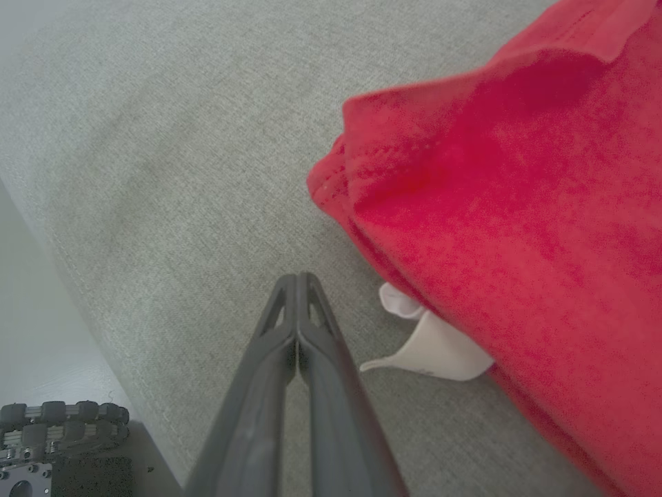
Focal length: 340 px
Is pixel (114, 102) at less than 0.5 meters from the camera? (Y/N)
Y.
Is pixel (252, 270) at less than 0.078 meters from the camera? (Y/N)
N.
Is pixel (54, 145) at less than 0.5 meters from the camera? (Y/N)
Y.
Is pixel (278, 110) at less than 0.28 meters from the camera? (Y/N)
Y.
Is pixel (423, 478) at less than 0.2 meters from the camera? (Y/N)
Y.
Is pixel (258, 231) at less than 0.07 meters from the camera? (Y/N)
N.
